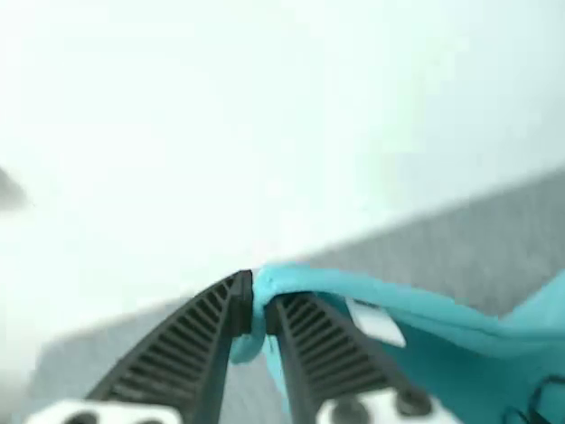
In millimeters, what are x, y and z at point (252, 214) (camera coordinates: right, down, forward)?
(-34, 3, 468)

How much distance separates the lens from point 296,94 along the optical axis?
1.189 feet

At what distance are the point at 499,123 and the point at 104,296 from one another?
1.642ft

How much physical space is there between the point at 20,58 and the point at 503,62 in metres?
0.408

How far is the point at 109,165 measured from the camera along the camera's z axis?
1.258 ft

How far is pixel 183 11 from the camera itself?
0.296 m

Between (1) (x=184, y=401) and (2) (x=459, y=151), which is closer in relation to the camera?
(1) (x=184, y=401)

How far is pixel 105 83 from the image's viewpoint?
0.324m

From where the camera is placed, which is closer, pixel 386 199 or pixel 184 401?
pixel 184 401

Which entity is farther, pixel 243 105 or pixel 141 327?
pixel 141 327

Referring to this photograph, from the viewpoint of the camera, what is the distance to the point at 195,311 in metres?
0.107

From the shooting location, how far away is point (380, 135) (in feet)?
1.371

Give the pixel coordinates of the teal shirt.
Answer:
(425,328)

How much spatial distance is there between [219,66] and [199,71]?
0.017m

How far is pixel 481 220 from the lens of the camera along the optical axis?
39.7 centimetres

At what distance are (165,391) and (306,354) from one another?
32mm

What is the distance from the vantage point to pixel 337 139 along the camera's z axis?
1.357ft

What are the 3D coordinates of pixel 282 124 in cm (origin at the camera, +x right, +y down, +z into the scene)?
(0.0, -8.3, 38.6)
